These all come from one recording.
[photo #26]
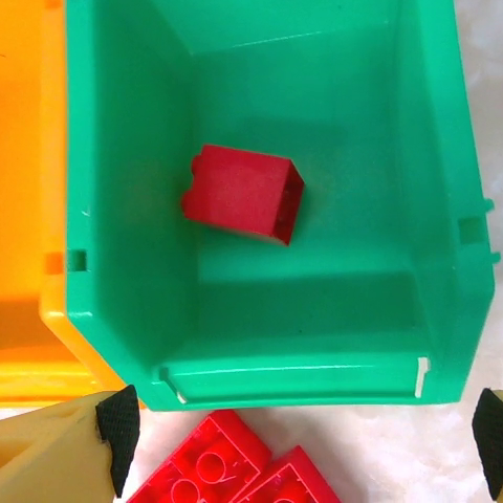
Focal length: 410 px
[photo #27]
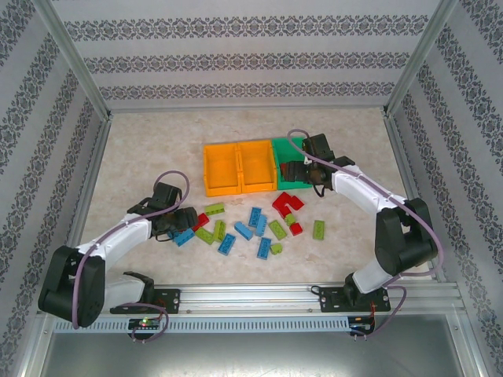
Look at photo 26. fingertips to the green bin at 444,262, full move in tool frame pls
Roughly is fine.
4 centimeters right, 2 centimeters up, 4 centimeters forward
